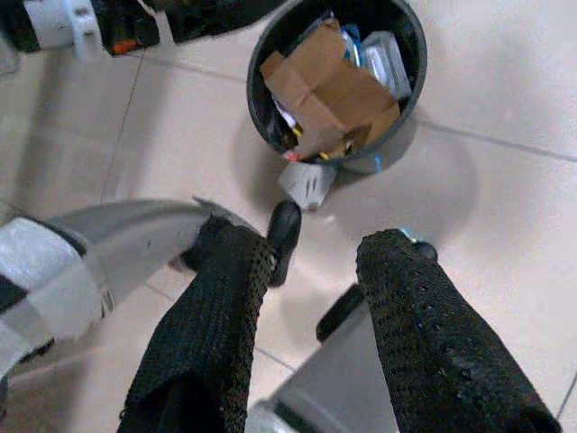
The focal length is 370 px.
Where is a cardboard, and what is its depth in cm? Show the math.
Location: (334, 96)
Edges: (298, 46), (349, 132)
Apparent size = sqrt((349 - 298)^2 + (132 - 46)^2) = 100 px
Actual size: about 14.7 cm
Distance = focal length * actual size / apparent size = 370 * 14.7 / 100 = 54.4 cm
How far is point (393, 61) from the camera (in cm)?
51.1
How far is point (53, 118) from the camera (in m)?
1.021
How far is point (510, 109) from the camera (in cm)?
61.0
